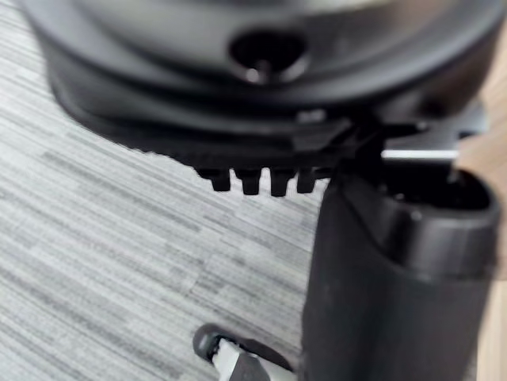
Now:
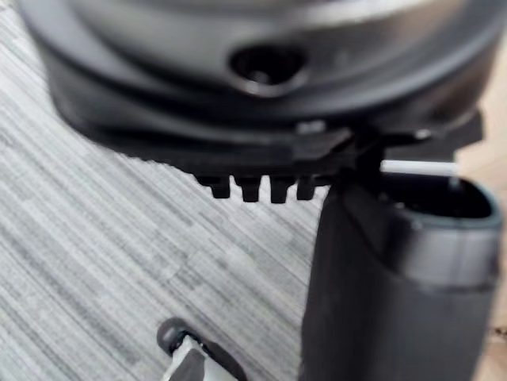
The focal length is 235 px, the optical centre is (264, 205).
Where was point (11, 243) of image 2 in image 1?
[30, 292]
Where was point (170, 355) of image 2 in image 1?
[210, 362]
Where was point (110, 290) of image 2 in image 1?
[137, 313]
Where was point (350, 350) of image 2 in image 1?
on the gripper
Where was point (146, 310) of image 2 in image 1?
[176, 324]
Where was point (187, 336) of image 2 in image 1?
[222, 340]
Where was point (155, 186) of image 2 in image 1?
[153, 201]
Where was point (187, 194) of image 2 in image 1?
[187, 200]
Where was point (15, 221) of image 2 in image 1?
[28, 269]
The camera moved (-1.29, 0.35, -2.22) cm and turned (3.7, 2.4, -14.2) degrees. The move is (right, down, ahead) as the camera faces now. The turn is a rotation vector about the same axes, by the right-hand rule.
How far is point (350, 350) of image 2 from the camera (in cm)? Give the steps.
Same point in image 1: it moves with the camera, so can't triangulate
Depth ≈ 4.7 cm
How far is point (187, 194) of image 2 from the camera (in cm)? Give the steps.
Same point in image 1: (187, 200)
Lens distortion: small
With the camera's turn undone = (187, 200) rotated by (-3.7, -2.4, 14.2) degrees = (178, 195)
Shift in x = 178 - 187 = -9 px, too small to triangulate
Depth ≈ 54.7 cm
